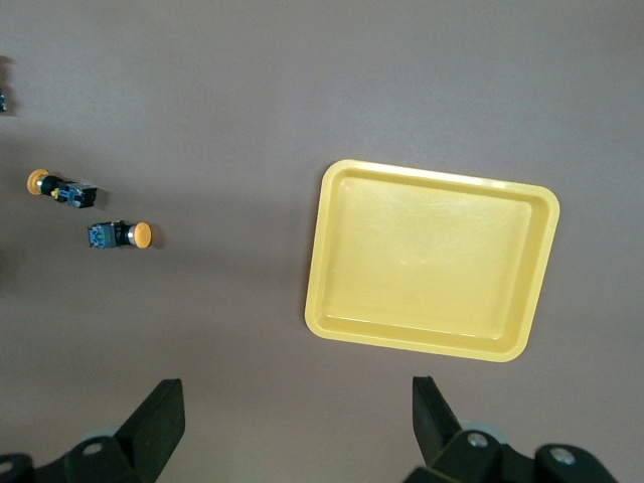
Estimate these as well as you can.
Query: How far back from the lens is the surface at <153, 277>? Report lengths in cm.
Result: Its depth is about 60.2 cm.
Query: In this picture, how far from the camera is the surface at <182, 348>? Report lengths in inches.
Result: Depth: 24.5 in.
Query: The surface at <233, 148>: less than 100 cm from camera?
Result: Yes.
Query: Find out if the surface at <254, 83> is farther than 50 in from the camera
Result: No.
